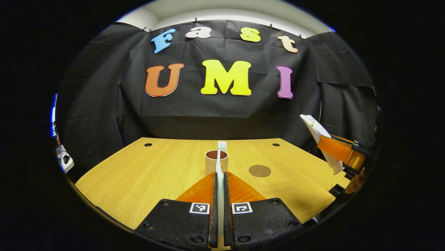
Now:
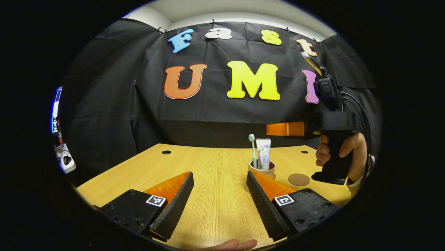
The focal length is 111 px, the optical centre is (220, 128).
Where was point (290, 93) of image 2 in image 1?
[262, 89]
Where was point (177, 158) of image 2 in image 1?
[156, 149]
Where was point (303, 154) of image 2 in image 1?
[274, 147]
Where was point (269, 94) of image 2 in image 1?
[240, 90]
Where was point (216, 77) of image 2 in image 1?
[192, 75]
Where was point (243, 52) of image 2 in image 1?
[219, 50]
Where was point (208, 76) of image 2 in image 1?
[185, 75]
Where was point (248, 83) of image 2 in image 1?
[221, 80]
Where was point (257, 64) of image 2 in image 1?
[230, 62]
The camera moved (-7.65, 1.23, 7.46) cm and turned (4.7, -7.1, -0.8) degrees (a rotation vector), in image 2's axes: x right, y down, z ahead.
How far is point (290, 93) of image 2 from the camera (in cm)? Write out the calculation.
Match in image 1: (262, 89)
Lens distortion: too large to triangulate
Estimated depth ≈ 59.1 cm
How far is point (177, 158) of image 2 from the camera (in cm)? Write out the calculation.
Match in image 1: (156, 149)
Lens distortion: too large to triangulate
Estimated depth ≈ 44.7 cm
